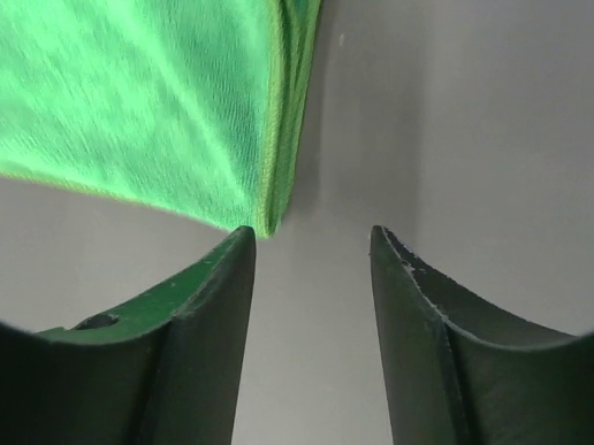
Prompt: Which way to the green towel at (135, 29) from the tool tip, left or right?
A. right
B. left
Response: B. left

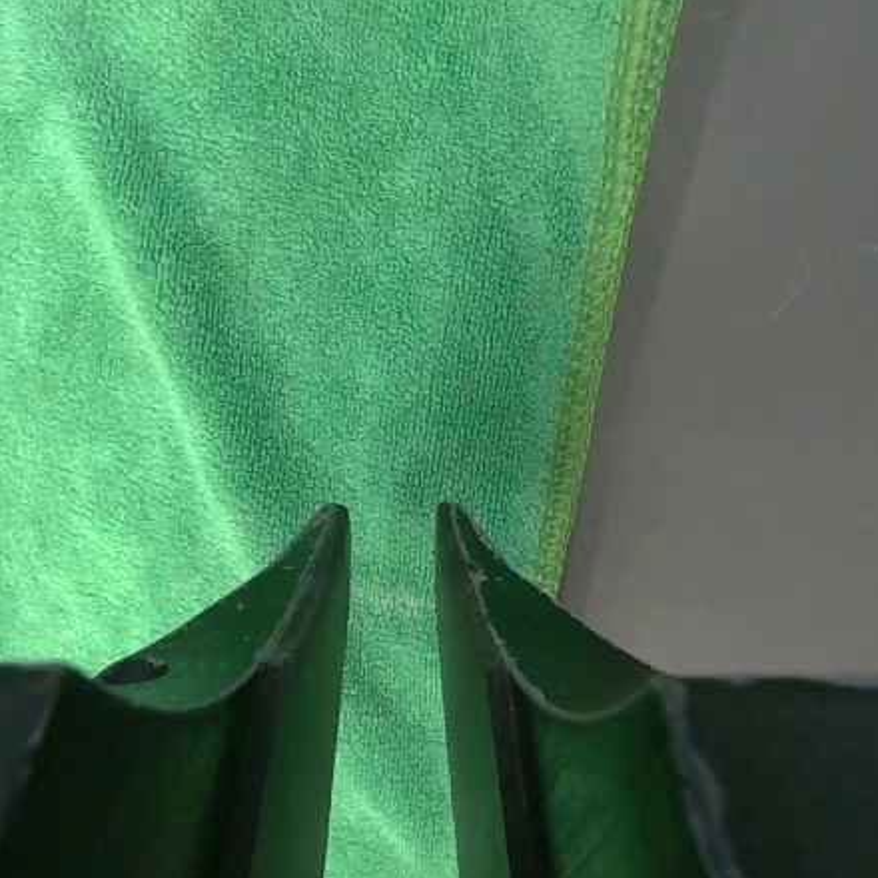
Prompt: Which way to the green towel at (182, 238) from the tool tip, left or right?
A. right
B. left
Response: B. left

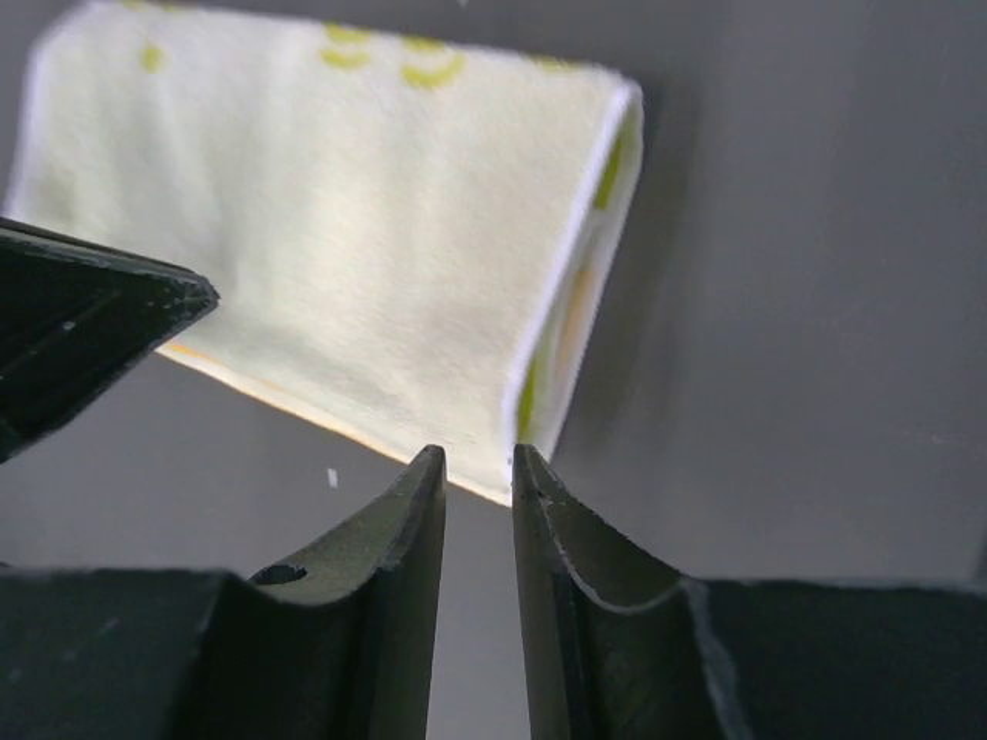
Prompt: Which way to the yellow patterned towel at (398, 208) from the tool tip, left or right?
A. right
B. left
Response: B. left

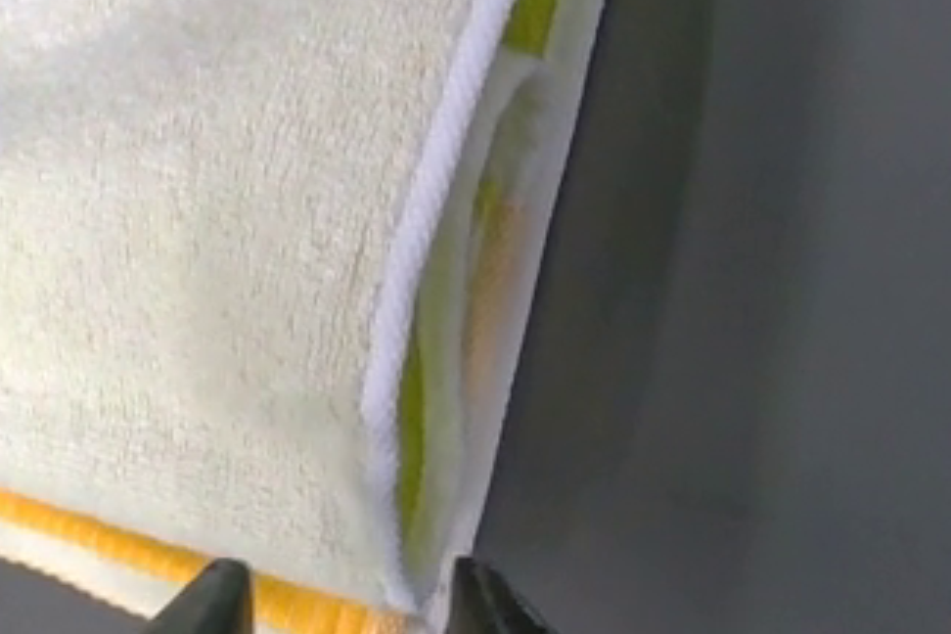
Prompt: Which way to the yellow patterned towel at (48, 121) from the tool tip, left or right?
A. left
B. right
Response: A. left

